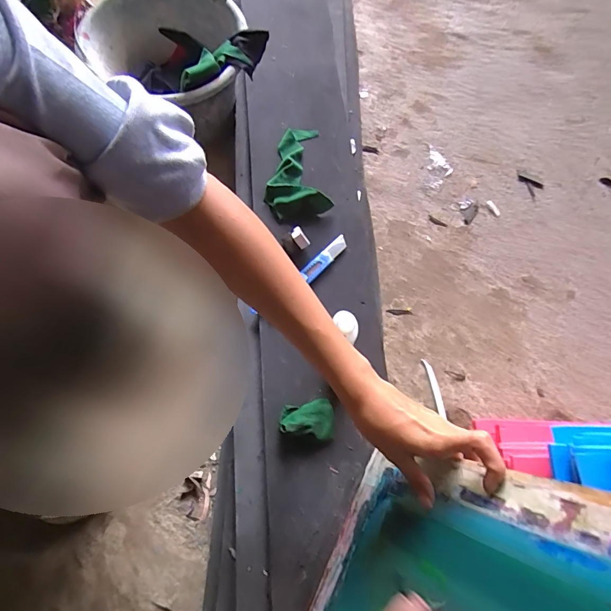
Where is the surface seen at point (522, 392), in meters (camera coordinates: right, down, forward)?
(0.301, 0.120, 0.544)

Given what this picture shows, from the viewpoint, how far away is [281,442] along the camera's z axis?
46.4cm

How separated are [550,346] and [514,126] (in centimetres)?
41.0

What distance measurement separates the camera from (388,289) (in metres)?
0.598

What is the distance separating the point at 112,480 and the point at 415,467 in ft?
1.266

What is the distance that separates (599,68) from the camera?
75.6 centimetres

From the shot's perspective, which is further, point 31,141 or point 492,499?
point 492,499

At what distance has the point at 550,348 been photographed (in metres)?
0.568

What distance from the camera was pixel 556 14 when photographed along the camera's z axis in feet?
2.677

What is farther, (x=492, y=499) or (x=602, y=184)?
(x=602, y=184)

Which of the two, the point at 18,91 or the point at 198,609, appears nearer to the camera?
the point at 18,91

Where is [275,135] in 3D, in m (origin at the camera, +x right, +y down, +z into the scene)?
(-0.049, -0.274, 0.632)

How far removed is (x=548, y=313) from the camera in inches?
23.08

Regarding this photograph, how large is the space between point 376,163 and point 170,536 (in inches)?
25.08

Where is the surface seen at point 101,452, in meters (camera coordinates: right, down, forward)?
(-0.262, 0.189, 0.504)

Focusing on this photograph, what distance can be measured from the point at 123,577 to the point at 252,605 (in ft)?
0.549

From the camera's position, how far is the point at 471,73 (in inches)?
29.45

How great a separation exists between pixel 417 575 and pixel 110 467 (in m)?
0.389

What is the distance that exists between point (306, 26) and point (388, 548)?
2.643 feet

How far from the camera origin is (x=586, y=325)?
580mm

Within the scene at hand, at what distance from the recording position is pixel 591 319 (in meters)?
0.583

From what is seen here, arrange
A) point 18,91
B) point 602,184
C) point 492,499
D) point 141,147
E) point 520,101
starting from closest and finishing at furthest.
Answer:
1. point 18,91
2. point 141,147
3. point 492,499
4. point 602,184
5. point 520,101

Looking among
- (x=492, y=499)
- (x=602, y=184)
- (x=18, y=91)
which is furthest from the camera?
(x=602, y=184)
